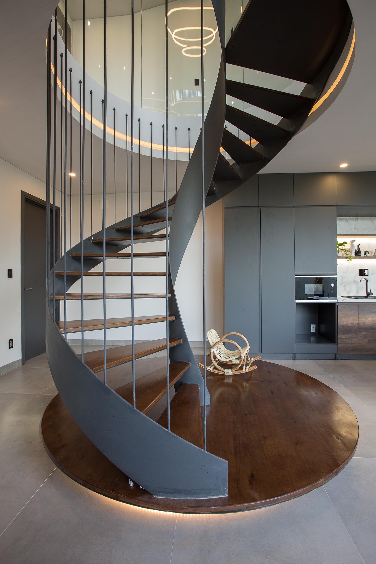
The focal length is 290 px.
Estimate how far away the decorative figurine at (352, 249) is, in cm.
449.2
